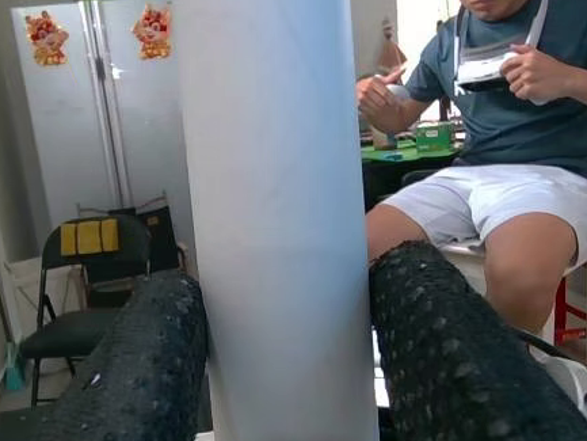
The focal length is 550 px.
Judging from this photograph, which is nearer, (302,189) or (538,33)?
(302,189)

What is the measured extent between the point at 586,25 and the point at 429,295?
119.7 cm

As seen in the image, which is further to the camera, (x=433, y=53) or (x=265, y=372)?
(x=433, y=53)

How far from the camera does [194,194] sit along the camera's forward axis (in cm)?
9.3

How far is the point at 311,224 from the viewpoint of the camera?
0.087m

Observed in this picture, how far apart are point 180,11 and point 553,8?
1.196 metres

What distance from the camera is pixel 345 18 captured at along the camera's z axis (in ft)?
0.299

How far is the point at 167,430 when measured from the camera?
0.202 ft

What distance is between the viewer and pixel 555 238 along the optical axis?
102.3 cm

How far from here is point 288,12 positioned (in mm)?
84

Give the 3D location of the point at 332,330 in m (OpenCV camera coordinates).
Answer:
(0.006, 0.018, 0.091)

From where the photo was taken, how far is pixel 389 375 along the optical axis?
0.276 feet

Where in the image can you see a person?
(513, 88)

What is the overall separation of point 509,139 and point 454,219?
204 mm

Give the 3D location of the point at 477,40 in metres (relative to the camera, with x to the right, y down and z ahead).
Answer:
(0.375, -0.370, 1.180)

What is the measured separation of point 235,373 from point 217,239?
23mm

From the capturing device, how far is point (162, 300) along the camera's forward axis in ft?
0.273

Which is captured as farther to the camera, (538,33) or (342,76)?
(538,33)
